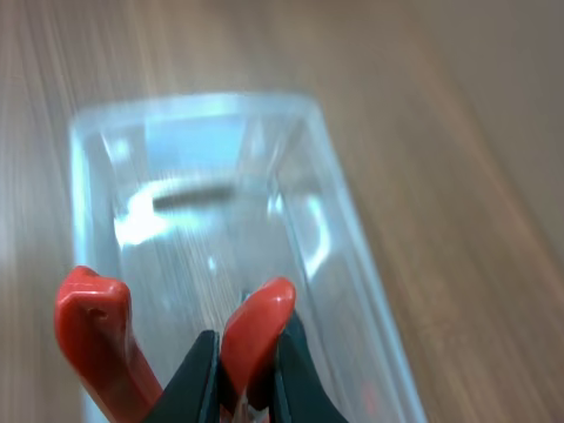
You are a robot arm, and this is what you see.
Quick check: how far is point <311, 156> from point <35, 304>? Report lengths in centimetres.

25.3

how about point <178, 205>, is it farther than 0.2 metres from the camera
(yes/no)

Yes

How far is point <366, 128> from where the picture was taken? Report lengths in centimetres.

45.2

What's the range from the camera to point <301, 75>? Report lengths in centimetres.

46.1

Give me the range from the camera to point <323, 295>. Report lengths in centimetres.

35.0

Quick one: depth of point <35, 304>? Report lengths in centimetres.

28.9

